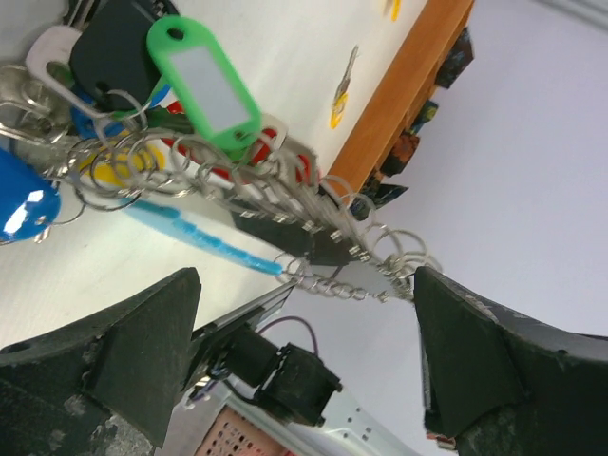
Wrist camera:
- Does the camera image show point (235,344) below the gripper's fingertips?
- Yes.
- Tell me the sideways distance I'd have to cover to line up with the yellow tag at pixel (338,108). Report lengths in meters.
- 0.033 m to the right.
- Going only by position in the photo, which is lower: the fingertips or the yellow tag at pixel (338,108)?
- The fingertips.
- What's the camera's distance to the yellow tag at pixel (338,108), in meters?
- 0.372 m.
